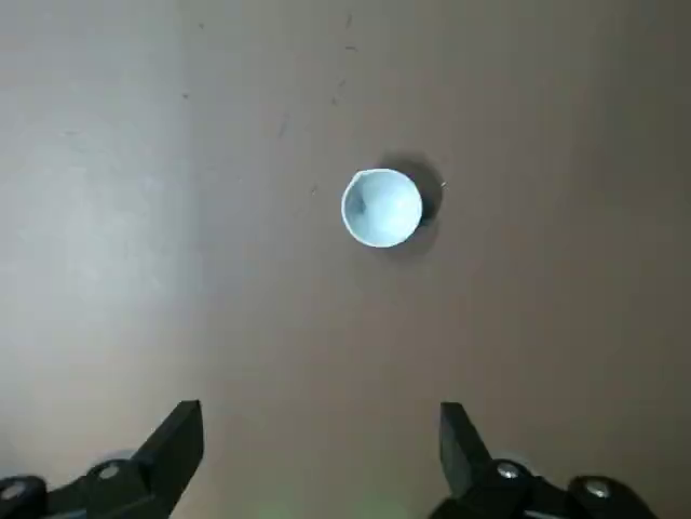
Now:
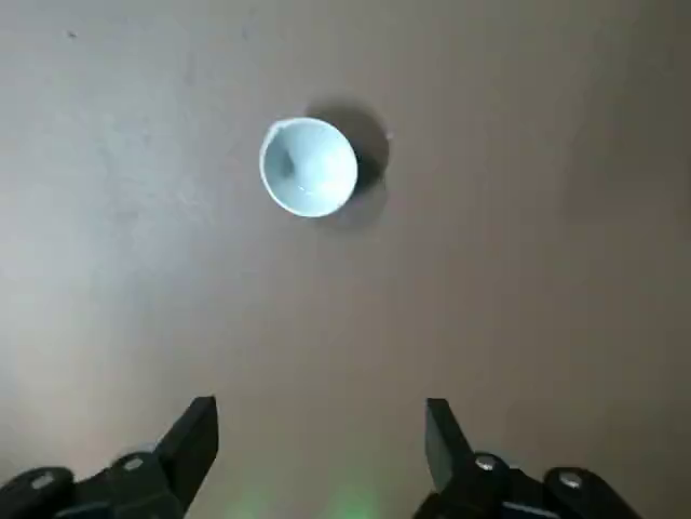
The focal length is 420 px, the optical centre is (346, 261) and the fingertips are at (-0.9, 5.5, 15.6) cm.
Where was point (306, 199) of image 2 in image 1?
[375, 233]
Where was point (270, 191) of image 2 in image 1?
[348, 227]
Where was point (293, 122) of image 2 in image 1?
[371, 172]
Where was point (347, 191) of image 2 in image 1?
[413, 227]
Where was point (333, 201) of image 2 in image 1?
[399, 234]
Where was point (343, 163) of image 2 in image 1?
[410, 204]
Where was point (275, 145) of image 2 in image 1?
[354, 190]
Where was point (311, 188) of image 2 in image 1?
[380, 224]
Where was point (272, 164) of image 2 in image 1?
[350, 205]
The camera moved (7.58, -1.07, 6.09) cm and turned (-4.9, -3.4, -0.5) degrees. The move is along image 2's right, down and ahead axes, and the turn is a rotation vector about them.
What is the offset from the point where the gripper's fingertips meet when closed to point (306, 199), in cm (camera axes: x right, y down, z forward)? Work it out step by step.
Match in image 1: (375, 233)
Lens distortion: small
Corrected for the turn = (375, 233) rotated by (4.9, 3.4, 0.5) degrees = (401, 197)
Disparity in x = 401 - 306 = 95 px
Pixels from centre = 401 - 346 = 55 px
Depth = (focal length * move right - pixels from centre * move ahead) / disparity = (420 * 7.58 - 55 * 6.09) / 95 = (3183.6 - 334.95) / 95 = 2848.65 / 95 = 30.0 cm
Right of the camera = (x - centre x) * depth / focal length = (306 - 346) * 30.0 / 420 = -2.9 cm
Down from the camera = (y - centre y) * depth / focal length = (199 - 261) * 30.0 / 420 = -4.4 cm
Offset = (right, down, depth) - fingertips = (-2.9, -4.4, 30.0) - (-0.9, 5.5, 15.6) = (-2.0, -9.9, 14.4) cm
Between the fingers? no
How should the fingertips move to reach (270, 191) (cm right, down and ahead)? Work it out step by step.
Match in image 1: (348, 227)
Lens distortion: small
Corrected for the turn = (348, 227) rotated by (4.9, 3.4, 0.5) degrees = (374, 191)
Disparity in x = 374 - 270 = 104 px
Pixels from centre = 374 - 346 = 28 px
Depth = (focal length * move right - pixels from centre * move ahead) / disparity = (420 * 7.58 - 28 * 6.09) / 104 = (3183.6 - 170.52) / 104 = 3013.08 / 104 = 29.0 cm
Right of the camera = (x - centre x) * depth / focal length = (270 - 346) * 29.0 / 420 = -5.2 cm
Down from the camera = (y - centre y) * depth / focal length = (191 - 261) * 29.0 / 420 = -4.8 cm
Offset = (right, down, depth) - fingertips = (-5.2, -4.8, 29.0) - (-0.9, 5.5, 15.6) = (-4.3, -10.3, 13.4) cm
Between the fingers? no
